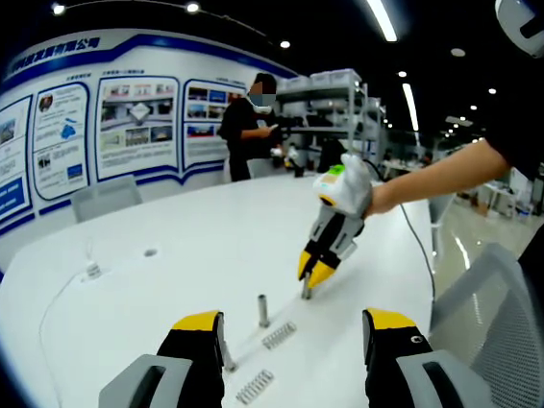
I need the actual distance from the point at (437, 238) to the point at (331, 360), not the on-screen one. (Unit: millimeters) 918
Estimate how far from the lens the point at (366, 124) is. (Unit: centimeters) 281.1
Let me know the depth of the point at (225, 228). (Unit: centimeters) 61.8
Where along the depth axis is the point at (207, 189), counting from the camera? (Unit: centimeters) 116.0
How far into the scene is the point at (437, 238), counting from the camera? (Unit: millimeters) 743
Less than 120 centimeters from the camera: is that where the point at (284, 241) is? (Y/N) Y
